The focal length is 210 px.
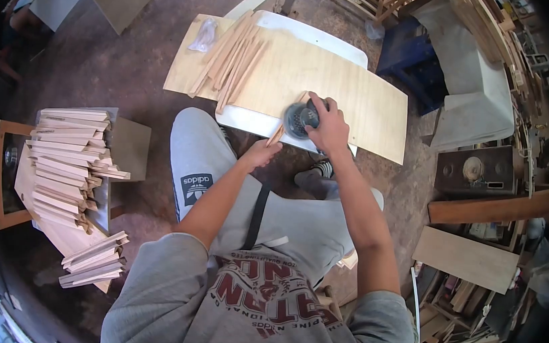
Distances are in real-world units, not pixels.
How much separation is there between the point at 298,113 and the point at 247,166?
0.20m

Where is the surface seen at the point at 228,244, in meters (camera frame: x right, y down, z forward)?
(-0.100, 0.164, 0.431)

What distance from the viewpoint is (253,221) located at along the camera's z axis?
47.7 centimetres

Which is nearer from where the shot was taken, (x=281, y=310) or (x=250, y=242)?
(x=281, y=310)

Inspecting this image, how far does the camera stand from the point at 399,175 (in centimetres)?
130.0

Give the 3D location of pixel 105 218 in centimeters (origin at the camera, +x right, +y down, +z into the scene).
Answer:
(-53.4, 15.0, 47.8)

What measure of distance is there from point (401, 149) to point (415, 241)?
1158 mm

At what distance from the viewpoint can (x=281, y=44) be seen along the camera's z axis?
63.7cm

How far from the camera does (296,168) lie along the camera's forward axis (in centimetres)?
108.8

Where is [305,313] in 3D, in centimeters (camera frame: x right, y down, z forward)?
(5.0, 21.9, 25.9)

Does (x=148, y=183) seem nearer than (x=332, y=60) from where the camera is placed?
No

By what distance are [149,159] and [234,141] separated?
473 mm

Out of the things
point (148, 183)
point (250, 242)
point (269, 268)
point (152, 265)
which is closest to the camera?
point (152, 265)

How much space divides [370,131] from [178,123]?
661mm

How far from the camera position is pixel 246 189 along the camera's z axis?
53.3cm

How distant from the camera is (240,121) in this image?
1.995 ft

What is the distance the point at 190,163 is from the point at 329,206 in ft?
1.29

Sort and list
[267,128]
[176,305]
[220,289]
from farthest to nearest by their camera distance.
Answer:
[267,128], [220,289], [176,305]

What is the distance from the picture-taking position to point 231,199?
1.544 feet

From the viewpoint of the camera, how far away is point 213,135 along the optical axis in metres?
0.51

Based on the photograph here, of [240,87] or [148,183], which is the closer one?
[240,87]

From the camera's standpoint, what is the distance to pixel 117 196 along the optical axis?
855mm

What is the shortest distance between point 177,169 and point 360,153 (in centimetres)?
107.6
